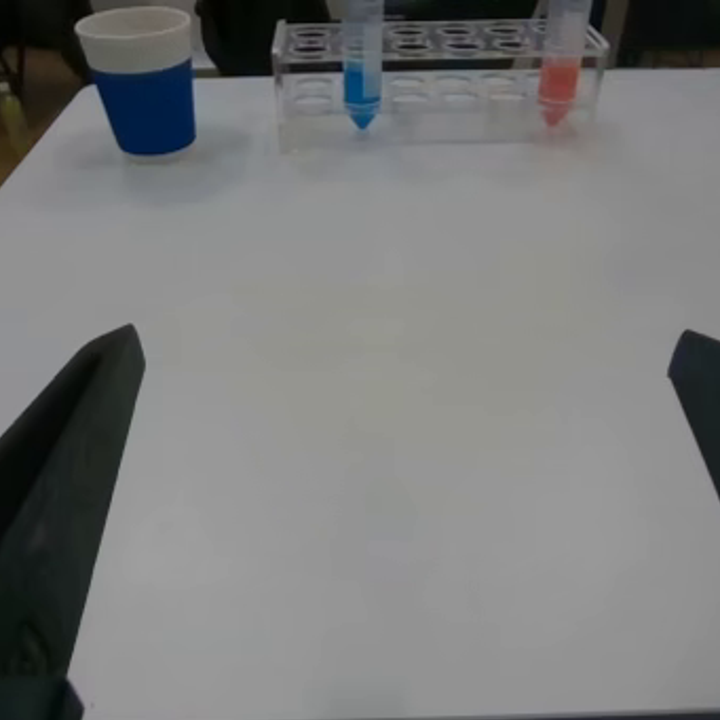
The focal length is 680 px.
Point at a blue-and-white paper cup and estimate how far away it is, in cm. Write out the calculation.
Position in the image: (134, 39)
Edge pixels: (97, 87), (191, 78)
Apparent size = √((191 − 97)² + (87 − 78)²) = 94 px
Actual size ≈ 6.4 cm
Depth = focal length × actual size / apparent size = 680 × 6.4 / 94 = 46.3 cm
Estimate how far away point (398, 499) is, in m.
0.275
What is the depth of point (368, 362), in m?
0.336
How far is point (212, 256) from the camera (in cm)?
40.7
